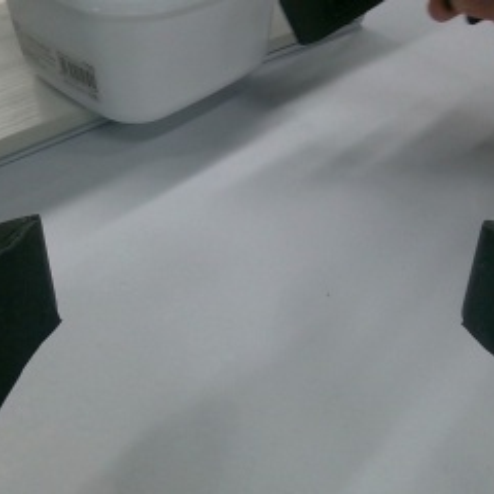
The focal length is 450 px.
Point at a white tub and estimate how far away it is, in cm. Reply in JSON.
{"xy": [147, 52], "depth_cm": 19.7}
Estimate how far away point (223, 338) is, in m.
0.164
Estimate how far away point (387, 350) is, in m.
0.165
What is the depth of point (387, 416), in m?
0.149
